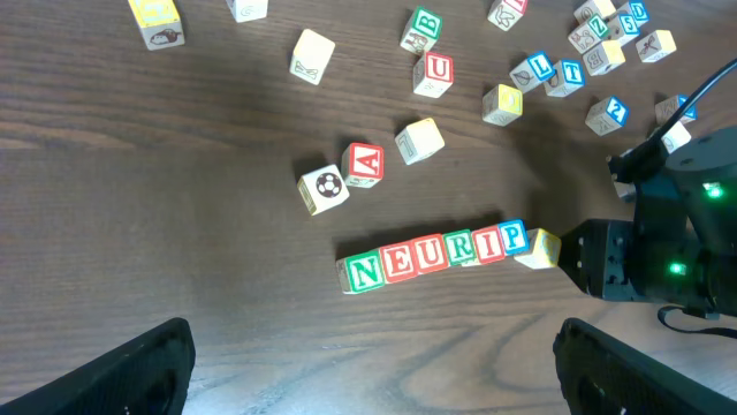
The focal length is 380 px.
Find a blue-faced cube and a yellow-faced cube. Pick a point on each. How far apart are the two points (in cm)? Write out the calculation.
Blue-faced cube: pixel (567, 82), depth ≈ 42.4 cm
Yellow-faced cube: pixel (538, 258), depth ≈ 36.0 cm
Difference across the image ≈ 20.2 cm
Depth difference = 42.4 - 36.0 = 6.4 cm
Total distance = √(difference across the image² + depth difference²) = √(20.2² + 6.4²) = 21.2 cm
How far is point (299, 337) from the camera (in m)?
0.301
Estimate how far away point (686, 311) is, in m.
0.270
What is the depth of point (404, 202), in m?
0.357
